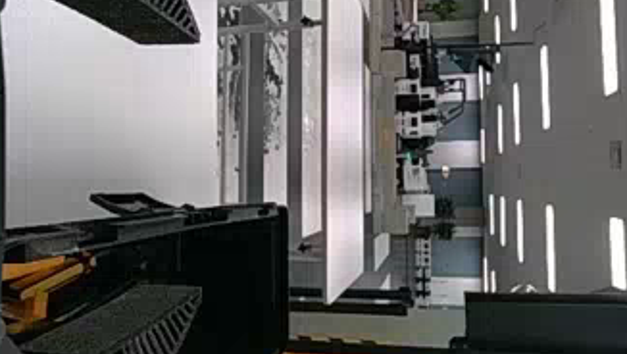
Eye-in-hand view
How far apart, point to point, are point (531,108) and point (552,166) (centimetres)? 152 centimetres.
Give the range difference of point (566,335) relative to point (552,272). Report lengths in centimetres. -417 centimetres.
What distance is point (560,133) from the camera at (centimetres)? 518 centimetres.
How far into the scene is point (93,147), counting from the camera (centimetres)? 43 centimetres.
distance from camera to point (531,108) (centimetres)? 669 centimetres.
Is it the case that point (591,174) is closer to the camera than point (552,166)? Yes.
